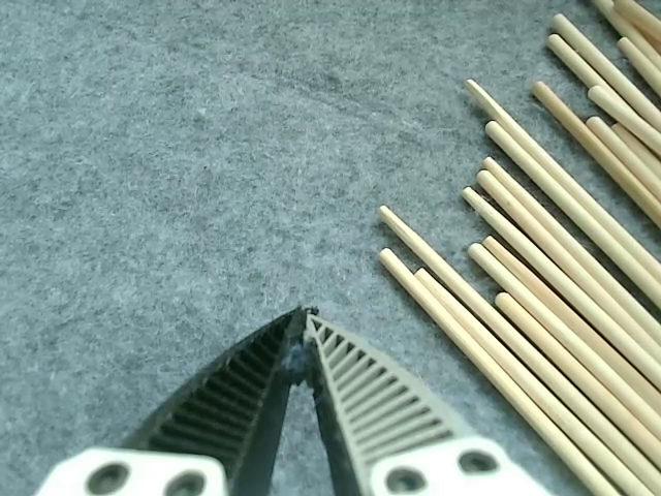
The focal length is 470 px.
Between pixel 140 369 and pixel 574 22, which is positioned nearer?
pixel 140 369

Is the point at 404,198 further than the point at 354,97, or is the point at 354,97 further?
the point at 354,97

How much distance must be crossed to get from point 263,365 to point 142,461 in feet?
0.124

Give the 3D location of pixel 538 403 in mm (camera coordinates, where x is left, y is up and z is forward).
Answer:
(-65, -48, 146)

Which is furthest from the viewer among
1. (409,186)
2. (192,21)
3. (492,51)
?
(192,21)

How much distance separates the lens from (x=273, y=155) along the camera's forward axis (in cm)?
19.2

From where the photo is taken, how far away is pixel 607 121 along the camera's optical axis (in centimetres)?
18.6

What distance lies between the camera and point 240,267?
174mm

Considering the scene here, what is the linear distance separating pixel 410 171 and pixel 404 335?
66 millimetres

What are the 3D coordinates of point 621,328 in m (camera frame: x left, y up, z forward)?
(-0.094, -0.025, 0.152)

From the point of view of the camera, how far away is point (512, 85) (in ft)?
0.641

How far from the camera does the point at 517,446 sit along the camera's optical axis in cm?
14.4

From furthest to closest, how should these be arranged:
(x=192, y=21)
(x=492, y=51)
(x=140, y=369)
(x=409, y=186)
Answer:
(x=192, y=21), (x=492, y=51), (x=409, y=186), (x=140, y=369)

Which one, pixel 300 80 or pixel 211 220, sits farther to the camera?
pixel 300 80

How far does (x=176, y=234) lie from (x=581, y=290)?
148 mm

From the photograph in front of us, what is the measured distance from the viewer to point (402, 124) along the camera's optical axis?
0.193m

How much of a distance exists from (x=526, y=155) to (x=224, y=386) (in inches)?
5.53

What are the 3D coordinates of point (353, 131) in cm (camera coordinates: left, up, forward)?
(-1.0, 4.9, 19.3)

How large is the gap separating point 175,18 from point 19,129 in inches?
3.48

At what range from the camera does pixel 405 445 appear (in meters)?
0.081

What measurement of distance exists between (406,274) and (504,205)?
4.6 centimetres

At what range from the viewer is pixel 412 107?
19.5 cm

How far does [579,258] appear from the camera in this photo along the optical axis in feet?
0.531
